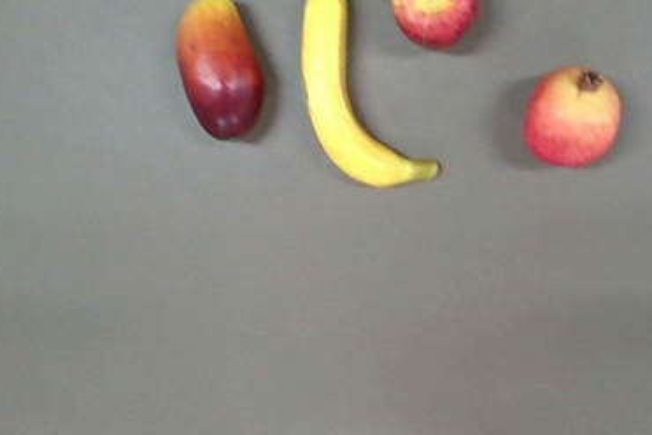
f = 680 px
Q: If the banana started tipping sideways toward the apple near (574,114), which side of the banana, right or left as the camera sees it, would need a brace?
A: Right
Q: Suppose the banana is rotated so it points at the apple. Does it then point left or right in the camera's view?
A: Right
